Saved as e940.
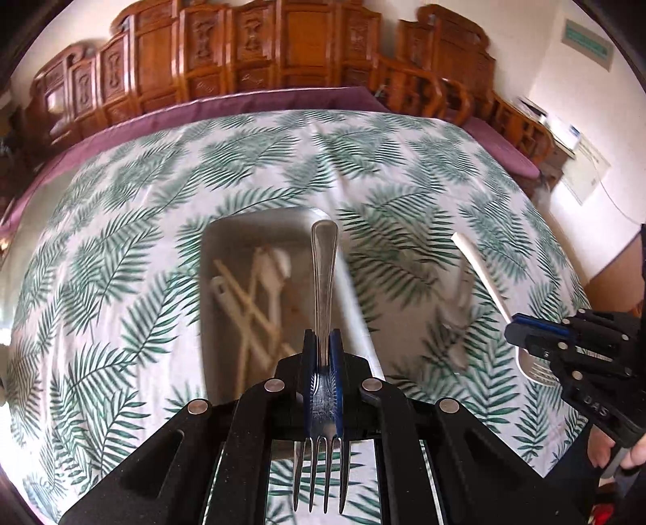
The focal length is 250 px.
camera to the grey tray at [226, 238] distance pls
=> About 23.3 centimetres.
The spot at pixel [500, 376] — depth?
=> About 21.5 centimetres.
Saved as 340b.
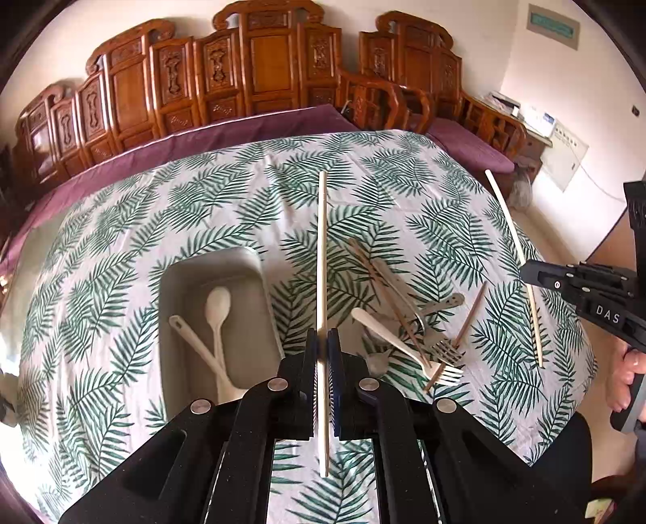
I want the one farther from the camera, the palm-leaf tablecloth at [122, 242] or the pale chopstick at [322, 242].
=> The palm-leaf tablecloth.
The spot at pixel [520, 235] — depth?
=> About 41.3 centimetres.
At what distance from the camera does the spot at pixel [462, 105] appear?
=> About 109.7 centimetres.
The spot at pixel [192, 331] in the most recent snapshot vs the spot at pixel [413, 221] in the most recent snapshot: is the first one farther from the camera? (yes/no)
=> No.
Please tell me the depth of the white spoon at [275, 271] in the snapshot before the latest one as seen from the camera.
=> About 24.2 centimetres.
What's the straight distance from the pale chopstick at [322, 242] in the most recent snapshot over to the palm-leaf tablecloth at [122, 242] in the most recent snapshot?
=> About 41.2 centimetres.
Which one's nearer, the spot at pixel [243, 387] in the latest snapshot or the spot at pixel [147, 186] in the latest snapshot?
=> The spot at pixel [243, 387] in the latest snapshot.
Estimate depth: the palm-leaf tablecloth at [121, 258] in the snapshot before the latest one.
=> About 24.4 centimetres.
